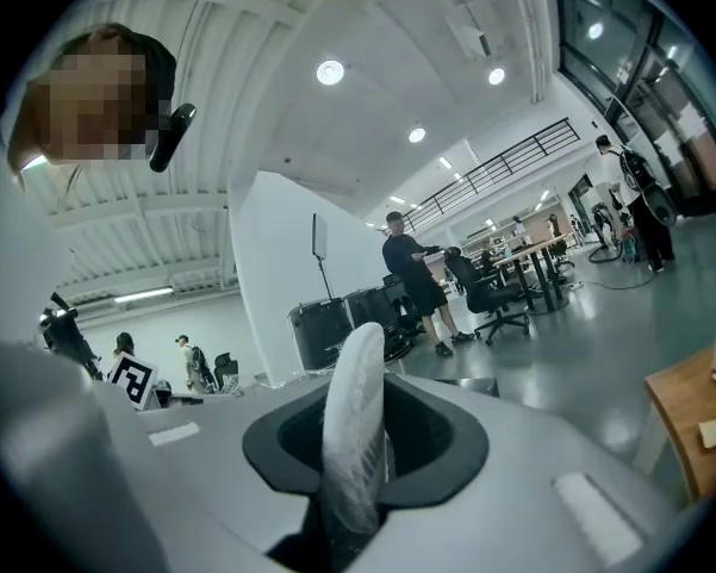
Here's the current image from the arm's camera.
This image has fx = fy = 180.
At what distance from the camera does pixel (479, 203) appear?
around 443.4 cm
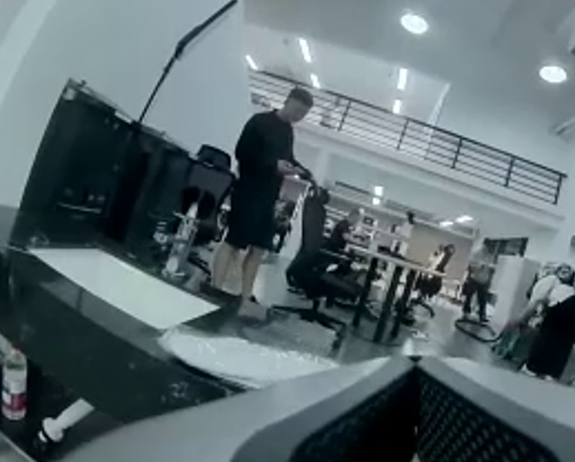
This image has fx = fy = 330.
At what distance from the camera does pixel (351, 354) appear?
around 242.2 cm
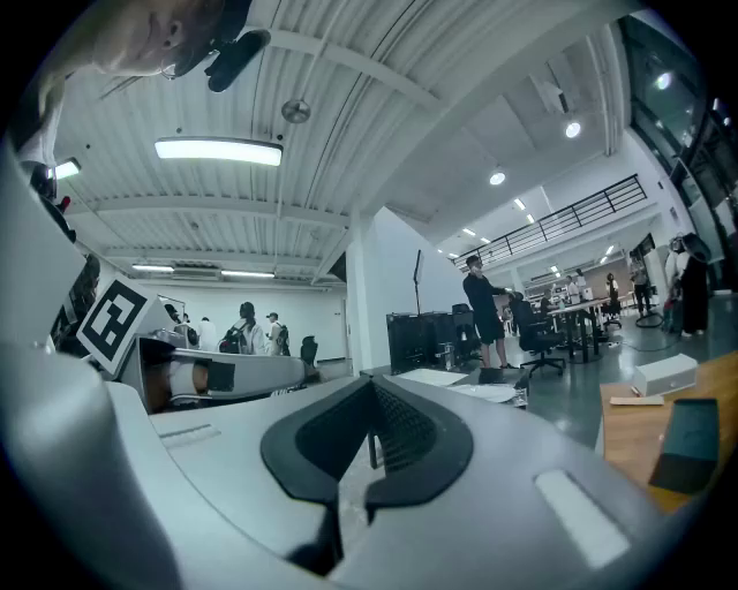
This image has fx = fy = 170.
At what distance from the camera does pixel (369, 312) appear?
around 184.1 cm
